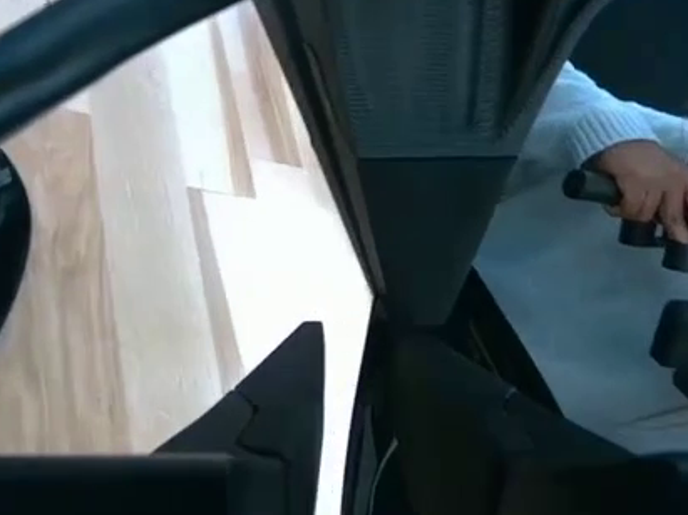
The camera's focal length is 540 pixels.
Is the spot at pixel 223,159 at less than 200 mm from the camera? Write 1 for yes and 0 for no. 0
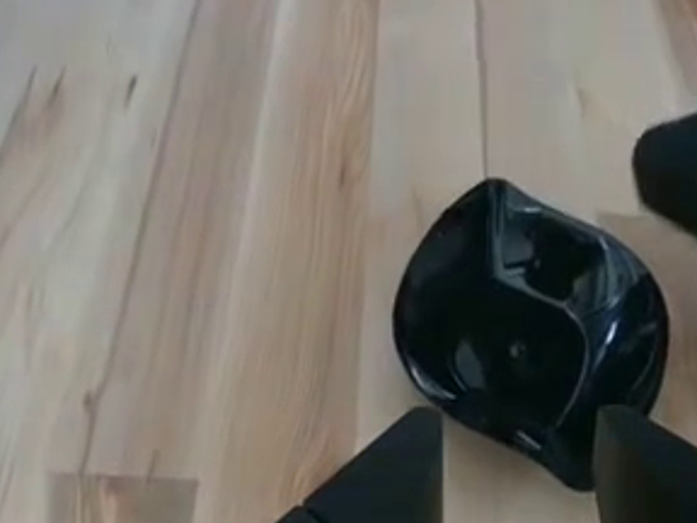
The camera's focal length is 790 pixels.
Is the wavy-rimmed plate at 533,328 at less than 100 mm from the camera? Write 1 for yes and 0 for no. 0
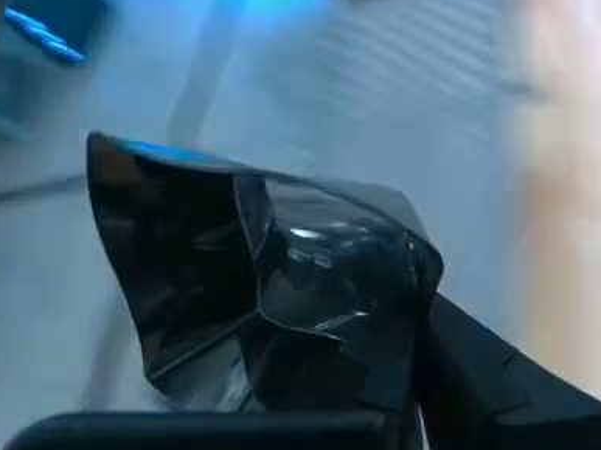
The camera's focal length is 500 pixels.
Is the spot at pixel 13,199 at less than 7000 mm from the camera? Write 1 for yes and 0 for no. 1
